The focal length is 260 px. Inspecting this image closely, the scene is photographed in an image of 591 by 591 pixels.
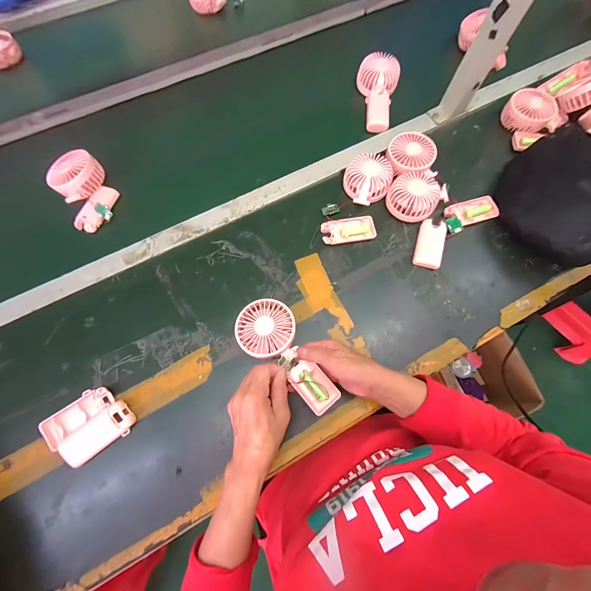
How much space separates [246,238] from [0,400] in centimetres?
48.9

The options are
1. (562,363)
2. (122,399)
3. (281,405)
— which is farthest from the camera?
(562,363)

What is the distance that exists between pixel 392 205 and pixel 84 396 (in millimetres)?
575

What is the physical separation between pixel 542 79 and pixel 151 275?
3.051 ft

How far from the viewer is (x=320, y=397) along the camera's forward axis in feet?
1.199

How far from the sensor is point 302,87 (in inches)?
33.13

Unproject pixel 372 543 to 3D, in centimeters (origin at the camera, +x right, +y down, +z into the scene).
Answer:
(6.5, 21.2, 22.0)

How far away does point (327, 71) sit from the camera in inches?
31.24

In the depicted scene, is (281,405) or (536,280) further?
(536,280)

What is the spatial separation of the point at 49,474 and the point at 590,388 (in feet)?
5.429

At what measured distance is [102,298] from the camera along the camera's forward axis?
43.7 centimetres

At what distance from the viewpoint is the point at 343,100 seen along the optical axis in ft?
2.743

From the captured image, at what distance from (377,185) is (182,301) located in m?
0.395

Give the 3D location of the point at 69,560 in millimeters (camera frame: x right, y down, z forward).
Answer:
(-282, 331, 325)

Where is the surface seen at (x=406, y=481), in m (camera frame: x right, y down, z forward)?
(0.106, 0.178, 0.249)

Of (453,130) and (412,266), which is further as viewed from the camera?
(453,130)

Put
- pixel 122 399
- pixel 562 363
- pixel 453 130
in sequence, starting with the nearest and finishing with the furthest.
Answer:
pixel 122 399, pixel 453 130, pixel 562 363

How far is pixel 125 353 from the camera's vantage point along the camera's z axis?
413 mm

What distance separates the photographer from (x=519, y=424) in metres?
0.326

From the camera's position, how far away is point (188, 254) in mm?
467

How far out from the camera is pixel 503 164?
0.530m

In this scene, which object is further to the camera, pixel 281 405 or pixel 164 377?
pixel 164 377

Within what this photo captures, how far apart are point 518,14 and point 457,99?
0.454 feet
